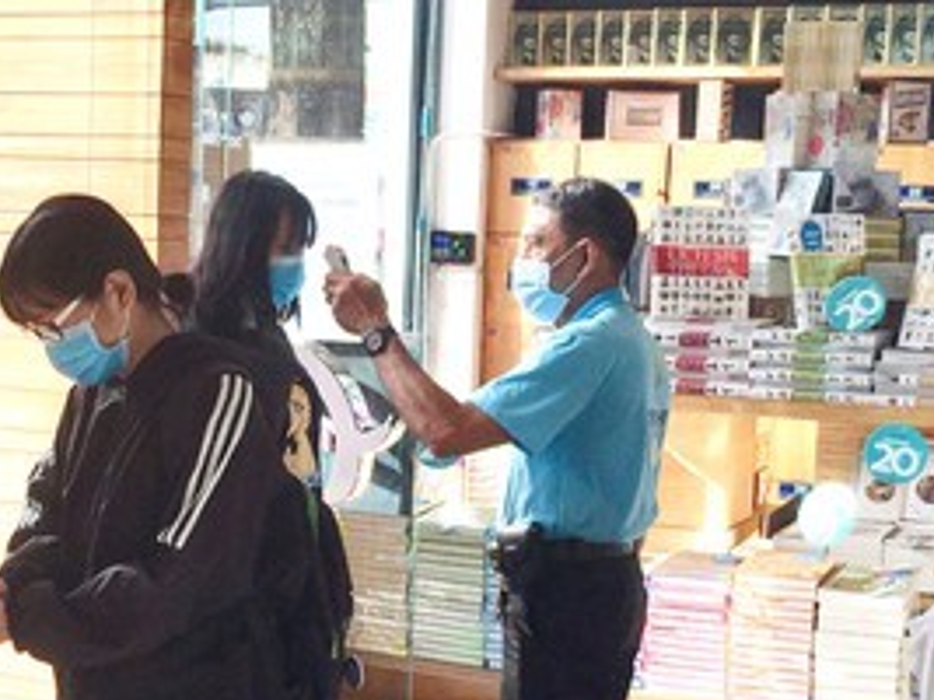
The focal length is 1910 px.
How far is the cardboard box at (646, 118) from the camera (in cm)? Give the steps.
Endpoints: (604, 115), (680, 116)
Real size ~ 35.2 cm
Apparent size = sqrt((680 - 604)**2 + (116 - 115)**2) = 76 px
Depth = focal length * real size / apparent size = 1910 * 35.2 / 76 = 884.6 cm
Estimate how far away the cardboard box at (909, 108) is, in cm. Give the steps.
Endpoints: (905, 80), (905, 143)
Real size ~ 27.3 cm
Apparent size = 143 - 80 = 63 px
Depth = focal length * real size / apparent size = 1910 * 27.3 / 63 = 827.7 cm
